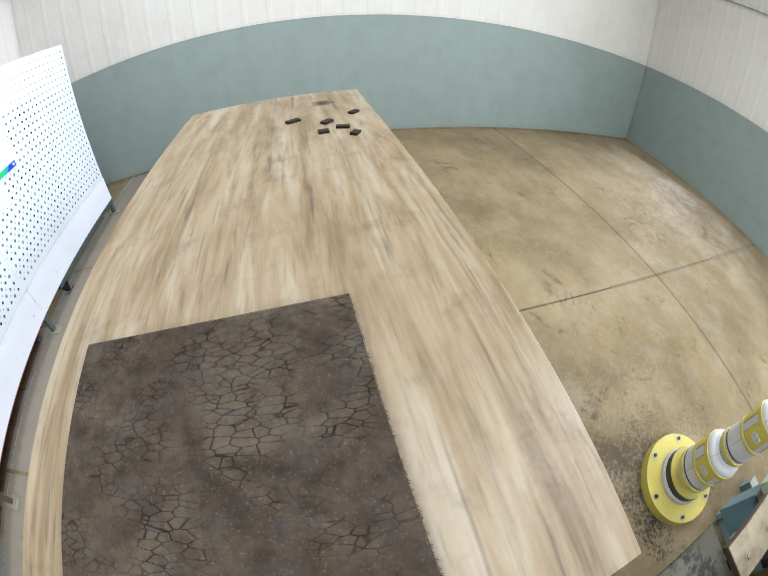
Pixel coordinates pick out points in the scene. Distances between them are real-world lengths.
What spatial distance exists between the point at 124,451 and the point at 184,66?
3.29 metres

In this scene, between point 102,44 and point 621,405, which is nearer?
point 621,405

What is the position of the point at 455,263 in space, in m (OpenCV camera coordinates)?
(0.145, -0.050, 0.686)

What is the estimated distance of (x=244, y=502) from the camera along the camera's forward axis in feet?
1.16

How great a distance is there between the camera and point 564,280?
70.06 inches

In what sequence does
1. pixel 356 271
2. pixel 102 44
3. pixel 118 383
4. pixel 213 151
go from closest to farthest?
pixel 118 383 → pixel 356 271 → pixel 213 151 → pixel 102 44

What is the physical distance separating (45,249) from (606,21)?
5.80 m

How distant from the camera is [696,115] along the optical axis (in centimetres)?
264.3

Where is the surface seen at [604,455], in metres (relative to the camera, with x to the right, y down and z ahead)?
(0.893, 0.678, 1.078)

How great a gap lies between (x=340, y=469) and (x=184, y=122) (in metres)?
3.48

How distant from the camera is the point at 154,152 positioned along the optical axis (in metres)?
2.77

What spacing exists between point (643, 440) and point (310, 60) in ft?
11.91

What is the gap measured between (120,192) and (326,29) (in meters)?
2.49

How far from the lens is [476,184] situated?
2508mm

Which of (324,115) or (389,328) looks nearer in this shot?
(389,328)

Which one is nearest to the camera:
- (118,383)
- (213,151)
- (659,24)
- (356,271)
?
(118,383)

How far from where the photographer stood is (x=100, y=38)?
1761 mm

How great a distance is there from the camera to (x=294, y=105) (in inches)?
59.64

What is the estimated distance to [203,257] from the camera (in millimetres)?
696

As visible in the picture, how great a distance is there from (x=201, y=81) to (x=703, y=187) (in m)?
5.77

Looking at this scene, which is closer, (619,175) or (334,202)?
(334,202)

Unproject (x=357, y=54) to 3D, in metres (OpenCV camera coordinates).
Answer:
(-0.247, -2.175, 2.687)

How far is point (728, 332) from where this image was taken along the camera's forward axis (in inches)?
57.74
